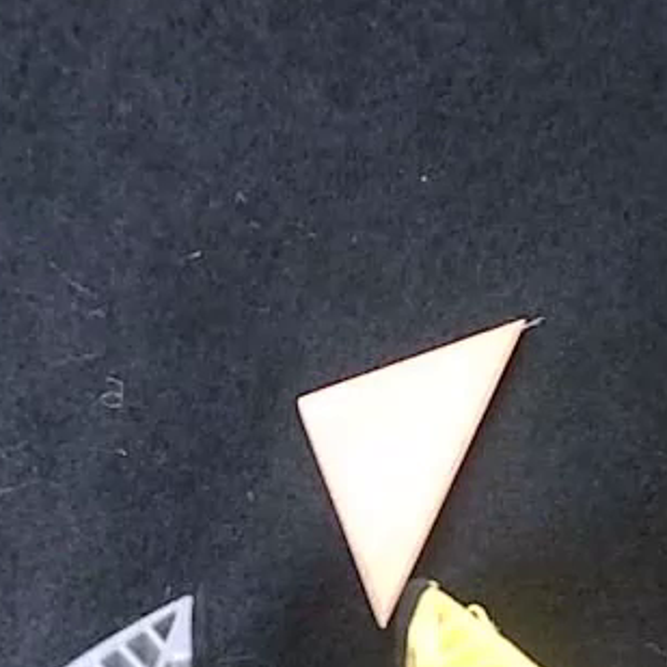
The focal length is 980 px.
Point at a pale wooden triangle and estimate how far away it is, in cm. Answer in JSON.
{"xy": [409, 437], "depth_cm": 15.0}
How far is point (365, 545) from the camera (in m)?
0.149
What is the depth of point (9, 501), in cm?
15.0
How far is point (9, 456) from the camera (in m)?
0.150
